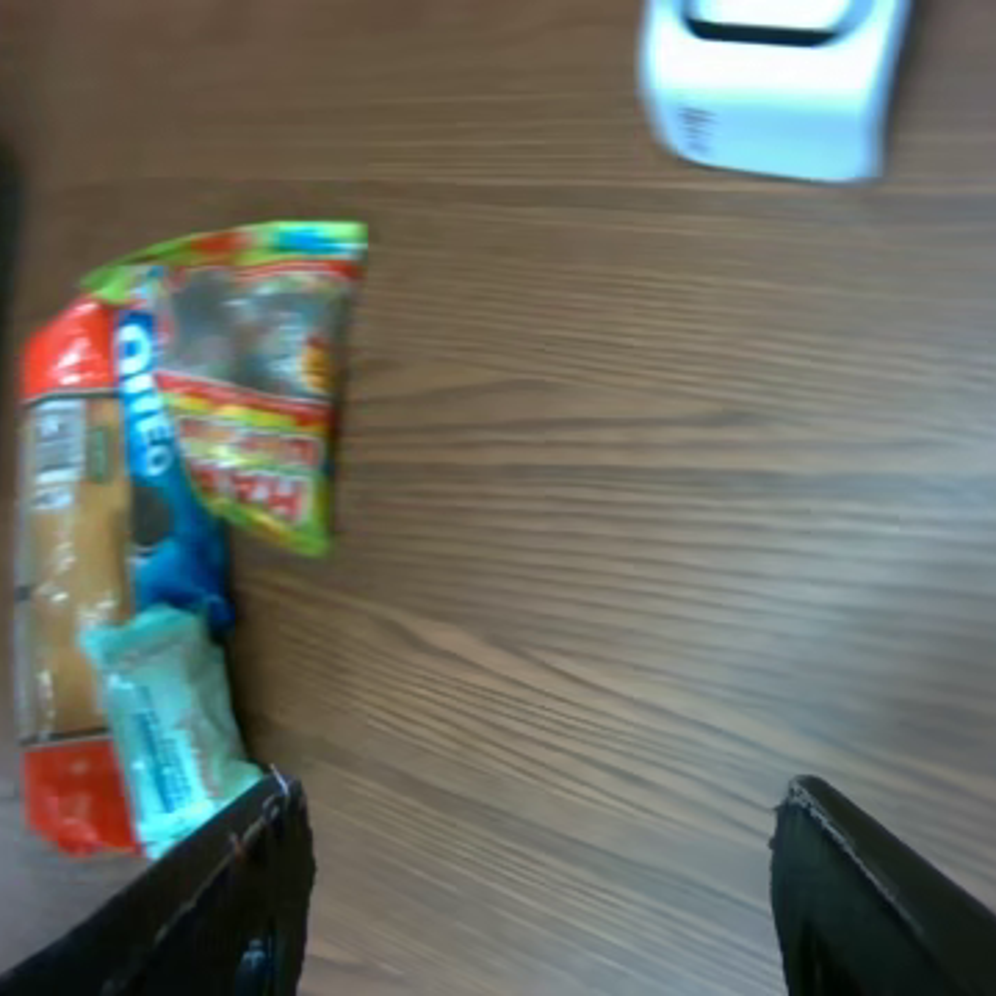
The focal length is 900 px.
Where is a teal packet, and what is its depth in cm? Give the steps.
Position in the image: (153, 654)
Edges: (117, 744), (227, 707)
Size in the image = √((227 - 117)² + (744 - 707)²) = 116 px
Real size ≈ 5.5 cm
Distance = focal length × real size / size in the image = 900 × 5.5 / 116 = 42.7 cm
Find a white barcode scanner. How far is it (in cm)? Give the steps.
Position in the image: (762, 70)
Edges: (643, 91), (889, 91)
Size in the image = 889 - 643 = 246 px
Real size ≈ 9.2 cm
Distance = focal length × real size / size in the image = 900 × 9.2 / 246 = 33.7 cm
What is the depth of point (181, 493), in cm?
46.0
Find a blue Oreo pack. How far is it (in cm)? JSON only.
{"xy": [178, 568], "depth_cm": 45.2}
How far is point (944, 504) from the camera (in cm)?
34.0
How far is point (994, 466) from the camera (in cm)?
33.4
